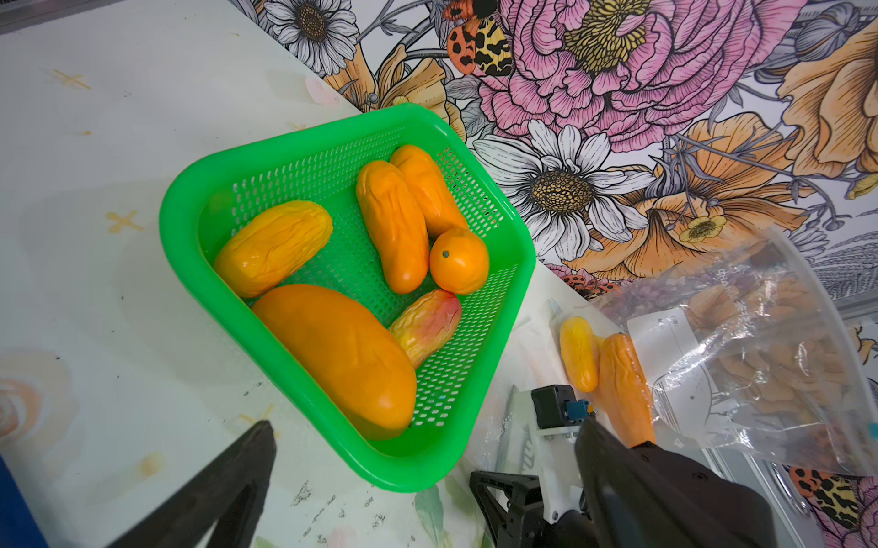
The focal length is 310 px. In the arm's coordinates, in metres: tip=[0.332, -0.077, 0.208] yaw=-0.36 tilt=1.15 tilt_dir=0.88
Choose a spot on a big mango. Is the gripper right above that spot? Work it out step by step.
Big mango: pixel (327, 329)
Going straight down, the gripper lands at: (272, 463)
Error right in the picture ~ 0.005 m
Error up in the picture ~ 0.082 m
Picture right, in the arm's axes = (cos(yaw), sin(yaw)) = (cos(-0.36), sin(-0.36)) = (0.936, -0.352)
Picture up, in the arm's axes = (-sin(yaw), cos(yaw)) = (0.352, 0.936)
Move = error right * picture right + error up * picture up = 0.005 * (0.936, -0.352) + 0.082 * (0.352, 0.936) = (0.034, 0.075) m
Goal = tip + move = (0.332, -0.077) + (0.034, 0.075) = (0.366, -0.002) m
Distance to move = sqrt(0.034**2 + 0.075**2) = 0.082 m
Lined up (within 0.02 m)? 0.082 >= 0.02, so no
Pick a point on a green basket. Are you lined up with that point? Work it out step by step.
Green basket: pixel (306, 164)
Going straight down, the gripper lands at: (272, 463)
Error right in the picture ~ -0.043 m (measured in the arm's xy plane; from this camera angle, the point appears right of the landing spot)
Error up in the picture ~ 0.218 m
Picture right, in the arm's axes = (cos(yaw), sin(yaw)) = (cos(-0.36), sin(-0.36)) = (0.936, -0.352)
Picture up, in the arm's axes = (-sin(yaw), cos(yaw)) = (0.352, 0.936)
Move = error right * picture right + error up * picture up = -0.043 * (0.936, -0.352) + 0.218 * (0.352, 0.936) = (0.036, 0.219) m
Goal = tip + move = (0.332, -0.077) + (0.036, 0.219) = (0.368, 0.142) m
Distance to move = sqrt(0.036**2 + 0.219**2) = 0.222 m
Lined up (within 0.02 m)? 0.222 >= 0.02, so no
